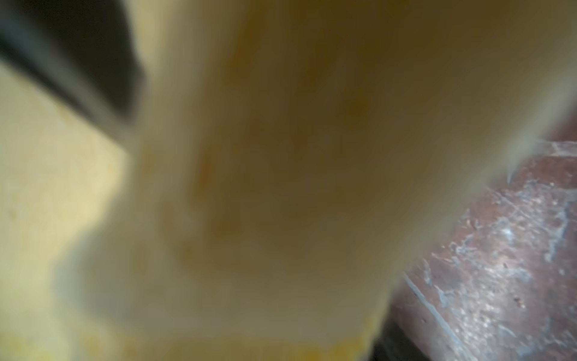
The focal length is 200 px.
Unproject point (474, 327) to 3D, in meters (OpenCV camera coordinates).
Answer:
(0.077, 0.057, 0.083)

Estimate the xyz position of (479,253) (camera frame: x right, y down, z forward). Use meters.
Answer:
(0.084, 0.030, 0.088)

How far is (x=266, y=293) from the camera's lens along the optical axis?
8.9 cm

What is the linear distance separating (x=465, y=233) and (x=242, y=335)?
0.106 m

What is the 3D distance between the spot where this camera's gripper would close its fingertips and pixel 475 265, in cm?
8.3

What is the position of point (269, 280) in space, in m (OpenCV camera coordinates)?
(-0.008, 0.042, 0.091)

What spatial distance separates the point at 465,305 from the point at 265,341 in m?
0.084

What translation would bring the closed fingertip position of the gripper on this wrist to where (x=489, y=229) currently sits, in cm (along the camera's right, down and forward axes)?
(8.9, -3.0, -0.6)

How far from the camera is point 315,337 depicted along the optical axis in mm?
64

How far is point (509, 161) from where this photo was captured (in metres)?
0.093

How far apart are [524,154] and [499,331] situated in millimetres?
72

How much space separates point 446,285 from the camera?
0.293 feet

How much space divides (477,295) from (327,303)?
0.063 metres

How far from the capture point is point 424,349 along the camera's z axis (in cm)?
8.6

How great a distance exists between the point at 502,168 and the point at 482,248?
36 mm

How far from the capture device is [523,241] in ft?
0.277

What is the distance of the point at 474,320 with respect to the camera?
8.3 centimetres

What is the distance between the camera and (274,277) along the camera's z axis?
91mm

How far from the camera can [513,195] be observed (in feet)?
0.293
